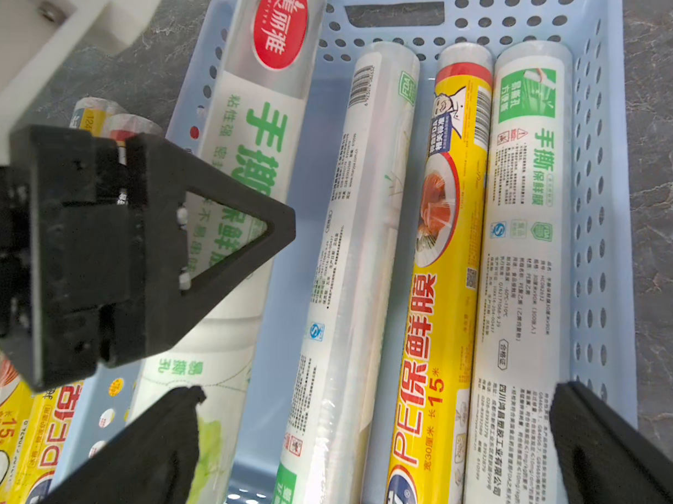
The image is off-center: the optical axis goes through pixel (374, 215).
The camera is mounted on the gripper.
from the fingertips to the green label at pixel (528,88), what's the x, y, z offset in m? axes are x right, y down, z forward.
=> 0.096, -0.118, 0.131
